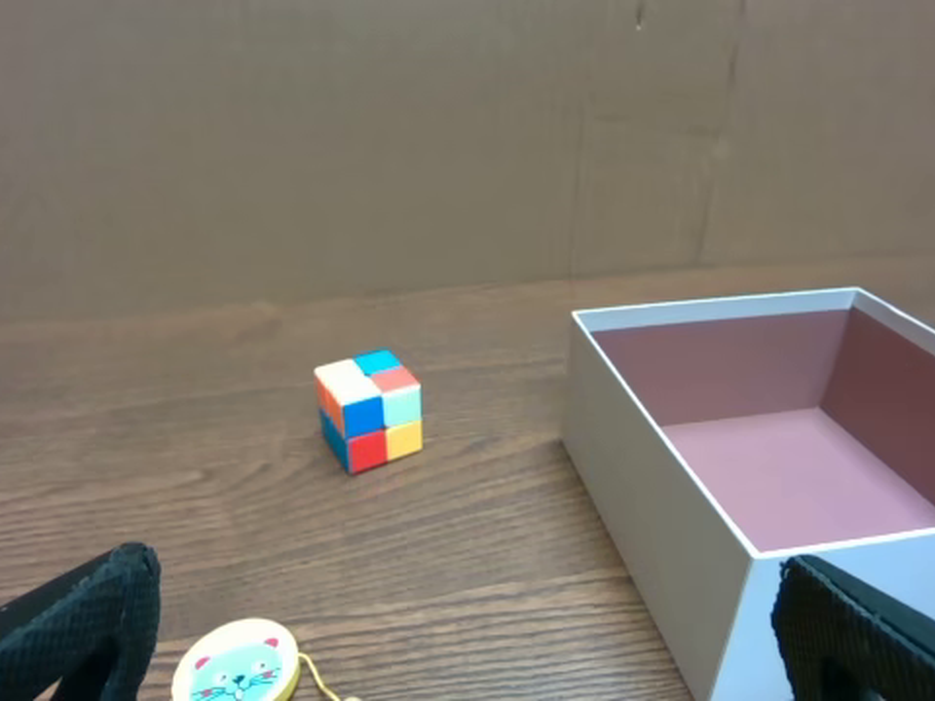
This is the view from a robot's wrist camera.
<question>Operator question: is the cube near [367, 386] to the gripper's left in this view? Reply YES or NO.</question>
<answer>YES.</answer>
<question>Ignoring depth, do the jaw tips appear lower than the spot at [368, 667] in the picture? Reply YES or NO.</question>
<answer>NO.</answer>
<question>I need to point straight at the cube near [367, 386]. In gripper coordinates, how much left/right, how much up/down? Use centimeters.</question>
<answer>6.0 left, 10.9 down</answer>
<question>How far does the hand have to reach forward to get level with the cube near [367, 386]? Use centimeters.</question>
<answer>25.3</answer>
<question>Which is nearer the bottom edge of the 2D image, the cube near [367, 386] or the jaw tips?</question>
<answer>The jaw tips.</answer>
